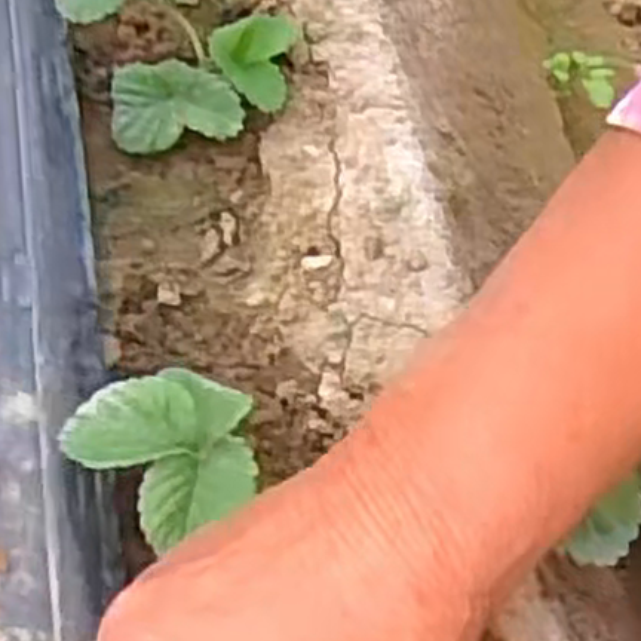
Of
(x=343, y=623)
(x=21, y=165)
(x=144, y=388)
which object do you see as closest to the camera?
(x=343, y=623)

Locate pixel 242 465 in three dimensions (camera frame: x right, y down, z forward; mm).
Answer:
(-22, 41, 333)

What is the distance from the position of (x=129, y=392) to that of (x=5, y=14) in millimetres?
179

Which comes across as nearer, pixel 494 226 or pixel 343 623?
pixel 343 623

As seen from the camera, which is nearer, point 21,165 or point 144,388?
point 144,388

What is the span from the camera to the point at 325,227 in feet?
1.349

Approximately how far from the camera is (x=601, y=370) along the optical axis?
0.836 feet

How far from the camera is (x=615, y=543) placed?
309 mm

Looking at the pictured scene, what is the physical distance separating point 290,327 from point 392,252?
0.044 metres

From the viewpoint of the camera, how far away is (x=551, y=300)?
0.263 m

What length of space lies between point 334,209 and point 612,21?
500mm

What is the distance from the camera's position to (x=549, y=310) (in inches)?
10.25

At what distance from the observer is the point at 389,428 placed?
0.274 m

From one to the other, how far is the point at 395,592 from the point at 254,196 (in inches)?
8.04

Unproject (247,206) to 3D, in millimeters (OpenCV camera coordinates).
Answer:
(-26, -40, 423)

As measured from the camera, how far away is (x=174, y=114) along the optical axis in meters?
0.425

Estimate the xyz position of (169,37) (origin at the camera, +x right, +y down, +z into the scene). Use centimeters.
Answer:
(-5.8, -11.1, 47.0)

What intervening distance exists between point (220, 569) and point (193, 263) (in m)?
0.167

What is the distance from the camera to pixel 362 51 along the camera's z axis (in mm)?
447

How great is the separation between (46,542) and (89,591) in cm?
1.9

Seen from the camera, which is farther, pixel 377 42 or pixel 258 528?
pixel 377 42

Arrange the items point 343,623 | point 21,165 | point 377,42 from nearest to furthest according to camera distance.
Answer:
point 343,623, point 21,165, point 377,42

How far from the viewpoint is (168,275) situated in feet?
1.353
